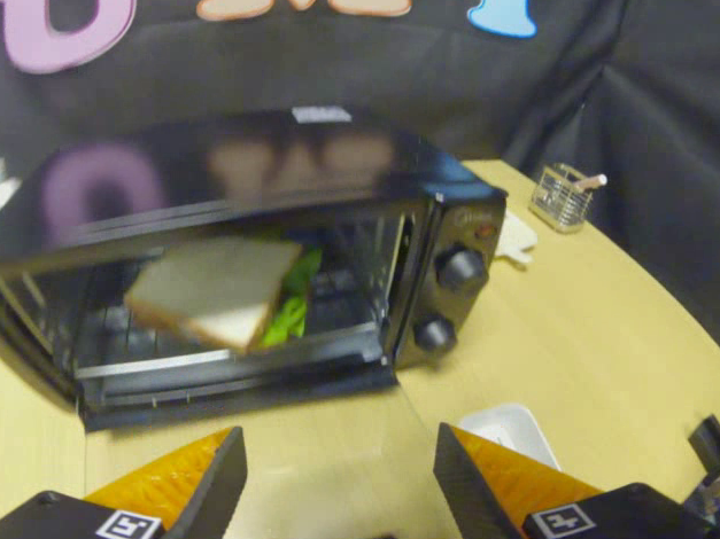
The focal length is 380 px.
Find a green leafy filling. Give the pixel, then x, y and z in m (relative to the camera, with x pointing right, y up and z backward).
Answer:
(287,318), at (-0.047, -0.036, -0.240)

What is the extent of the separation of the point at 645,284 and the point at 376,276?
49.2 centimetres

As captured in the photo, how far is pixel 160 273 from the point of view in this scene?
25.1 cm

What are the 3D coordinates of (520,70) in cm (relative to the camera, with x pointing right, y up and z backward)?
(33.3, 47.3, -61.9)

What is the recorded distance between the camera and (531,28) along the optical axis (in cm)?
54.7

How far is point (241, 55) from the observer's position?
488 mm

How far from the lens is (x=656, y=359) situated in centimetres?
35.1

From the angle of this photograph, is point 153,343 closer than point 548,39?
Yes

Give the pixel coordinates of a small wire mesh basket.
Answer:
(562,198)

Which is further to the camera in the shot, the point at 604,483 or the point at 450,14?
the point at 450,14

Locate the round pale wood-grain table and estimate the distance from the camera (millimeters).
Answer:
[589, 342], 371 millimeters

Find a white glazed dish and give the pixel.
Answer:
(513, 430)

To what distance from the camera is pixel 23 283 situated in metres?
0.165

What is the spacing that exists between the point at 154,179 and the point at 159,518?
0.677ft

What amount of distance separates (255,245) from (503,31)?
68.3cm

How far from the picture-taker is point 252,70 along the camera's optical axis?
51.3 centimetres

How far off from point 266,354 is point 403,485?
0.522 ft

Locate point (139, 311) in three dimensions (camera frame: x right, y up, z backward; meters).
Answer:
(-0.154, -0.032, -0.230)

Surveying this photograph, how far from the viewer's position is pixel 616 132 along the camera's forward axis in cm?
70.3

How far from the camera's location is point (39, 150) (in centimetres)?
44.6

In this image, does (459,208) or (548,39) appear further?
(548,39)
